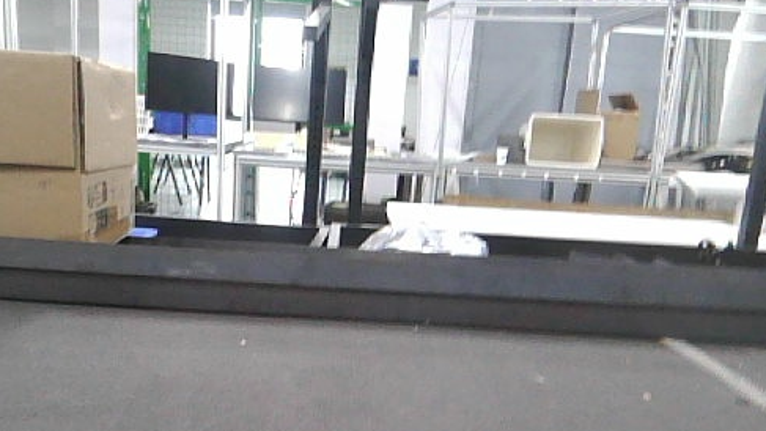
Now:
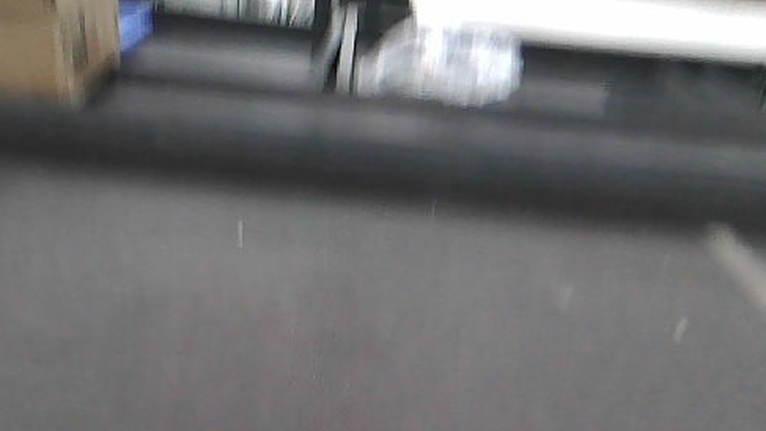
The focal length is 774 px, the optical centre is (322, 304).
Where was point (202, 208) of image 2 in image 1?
[208, 328]
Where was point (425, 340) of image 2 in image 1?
[414, 405]
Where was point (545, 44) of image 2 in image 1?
[509, 236]
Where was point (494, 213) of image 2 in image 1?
[470, 329]
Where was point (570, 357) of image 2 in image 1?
[547, 414]
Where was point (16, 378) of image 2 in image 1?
[43, 430]
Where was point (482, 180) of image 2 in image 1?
[456, 298]
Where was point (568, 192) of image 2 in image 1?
[534, 307]
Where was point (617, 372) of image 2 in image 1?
[591, 423]
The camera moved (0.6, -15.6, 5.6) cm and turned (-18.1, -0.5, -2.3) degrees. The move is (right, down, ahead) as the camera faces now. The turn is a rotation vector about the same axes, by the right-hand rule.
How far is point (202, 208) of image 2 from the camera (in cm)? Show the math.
Match in image 1: (208, 328)
Lens distortion: small
Without the rotation = (208, 328) rotated by (18.1, 0.5, 2.3) degrees = (214, 73)
Shift in y = 73 − 208 = -135 px
Pixels from centre = 73 − 304 = -231 px
Depth = (focal length × move down − pixels from centre × move ahead) ÷ shift = (774 × (-15.6) − (-231) × 5.6) ÷ (-135) = (-12074.4 − (-1293.6)) ÷ (-135) = -10780.8 ÷ (-135) = 79.9 cm
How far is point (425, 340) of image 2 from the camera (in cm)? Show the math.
Match in image 1: (414, 405)
Lens distortion: small
Without the rotation = (414, 405) rotated by (18.1, 0.5, 2.3) degrees = (423, 162)
Shift in y = 162 − 340 = -178 px
Pixels from centre = 162 − 304 = -142 px
Depth = (focal length × move down − pixels from centre × move ahead) ÷ shift = (774 × (-15.6) − (-142) × 5.6) ÷ (-178) = (-12074.4 − (-795.2)) ÷ (-178) = -11279.2 ÷ (-178) = 63.4 cm
